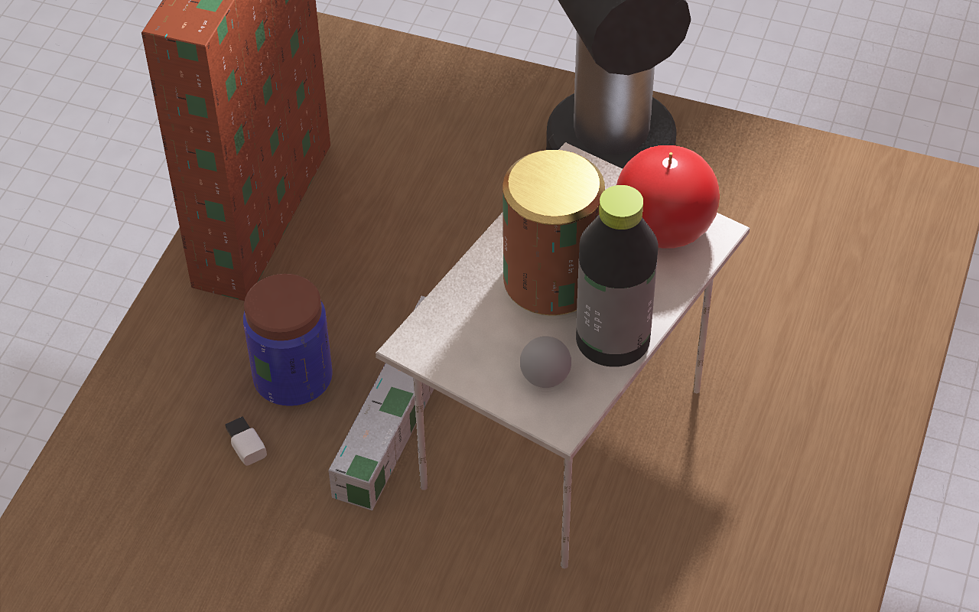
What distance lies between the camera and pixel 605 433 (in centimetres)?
163.1

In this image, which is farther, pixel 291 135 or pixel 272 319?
pixel 291 135

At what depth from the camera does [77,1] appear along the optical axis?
10.369 feet

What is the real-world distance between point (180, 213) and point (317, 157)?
19.8cm

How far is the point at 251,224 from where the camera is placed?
1.69 metres

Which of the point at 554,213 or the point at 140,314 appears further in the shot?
the point at 140,314

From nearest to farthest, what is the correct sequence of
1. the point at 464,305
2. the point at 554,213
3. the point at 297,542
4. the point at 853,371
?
the point at 554,213 < the point at 464,305 < the point at 297,542 < the point at 853,371

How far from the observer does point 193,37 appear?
1.50 meters

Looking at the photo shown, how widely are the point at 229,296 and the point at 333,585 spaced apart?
1.045 ft

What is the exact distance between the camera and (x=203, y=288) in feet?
5.69

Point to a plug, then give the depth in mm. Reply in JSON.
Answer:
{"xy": [245, 441], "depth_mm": 1611}

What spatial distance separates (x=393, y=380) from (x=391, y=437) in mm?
59

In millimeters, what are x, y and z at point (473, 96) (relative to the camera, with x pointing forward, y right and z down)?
(1894, -16, -205)

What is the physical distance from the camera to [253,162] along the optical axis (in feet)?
5.44

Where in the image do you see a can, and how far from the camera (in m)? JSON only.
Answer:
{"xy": [547, 227], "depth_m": 1.382}

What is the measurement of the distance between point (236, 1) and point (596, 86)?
361 mm

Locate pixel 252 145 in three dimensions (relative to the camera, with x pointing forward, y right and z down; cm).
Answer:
(164.6, -20.1, -13.6)

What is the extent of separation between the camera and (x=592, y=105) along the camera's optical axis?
5.753 feet

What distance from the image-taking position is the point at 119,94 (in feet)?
9.90
